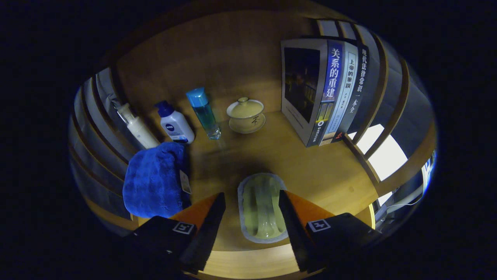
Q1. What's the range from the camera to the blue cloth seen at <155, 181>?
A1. about 16.6 centimeters

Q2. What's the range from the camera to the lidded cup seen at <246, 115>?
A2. about 25.8 centimeters

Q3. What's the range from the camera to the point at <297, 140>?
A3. about 27.9 centimeters

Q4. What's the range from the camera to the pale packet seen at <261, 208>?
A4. about 13.6 centimeters

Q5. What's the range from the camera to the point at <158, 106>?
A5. about 20.8 centimeters

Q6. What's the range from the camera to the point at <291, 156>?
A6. about 25.1 centimeters

